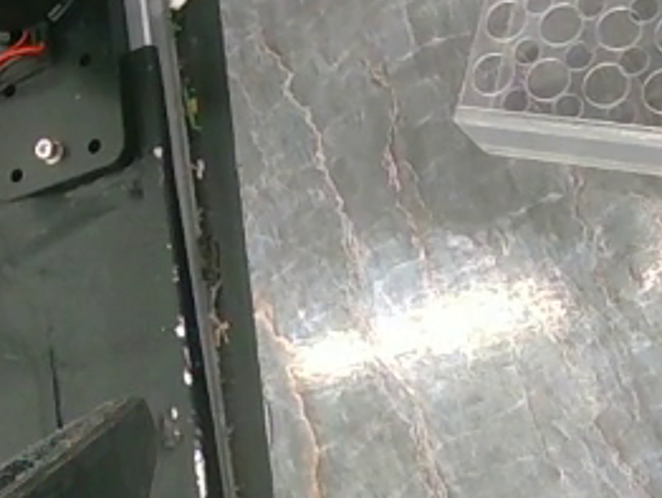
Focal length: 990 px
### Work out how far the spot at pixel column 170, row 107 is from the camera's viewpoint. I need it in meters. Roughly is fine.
0.42 meters

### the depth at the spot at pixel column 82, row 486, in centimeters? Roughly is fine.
12 centimeters

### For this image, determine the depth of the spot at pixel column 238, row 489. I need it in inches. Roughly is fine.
15 inches

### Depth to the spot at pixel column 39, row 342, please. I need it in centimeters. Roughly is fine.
42 centimeters

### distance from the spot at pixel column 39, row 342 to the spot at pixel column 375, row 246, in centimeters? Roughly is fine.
15 centimeters

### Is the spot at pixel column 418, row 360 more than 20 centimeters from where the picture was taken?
yes

